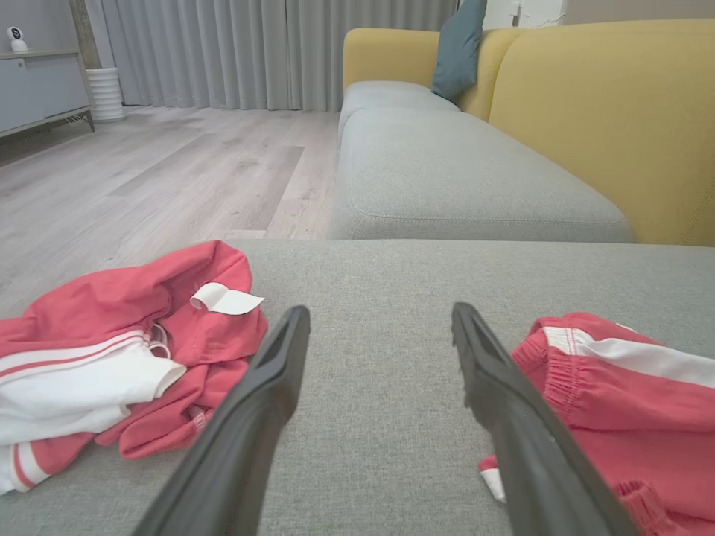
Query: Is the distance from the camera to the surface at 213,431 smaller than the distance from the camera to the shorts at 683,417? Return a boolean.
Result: true
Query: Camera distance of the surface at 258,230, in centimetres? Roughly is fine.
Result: around 133 centimetres
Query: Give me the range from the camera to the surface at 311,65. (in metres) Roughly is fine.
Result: around 3.49 metres
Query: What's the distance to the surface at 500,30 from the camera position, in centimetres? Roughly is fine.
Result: around 164 centimetres
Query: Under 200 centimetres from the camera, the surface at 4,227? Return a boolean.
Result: true
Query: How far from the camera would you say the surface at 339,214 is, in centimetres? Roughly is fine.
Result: around 72 centimetres
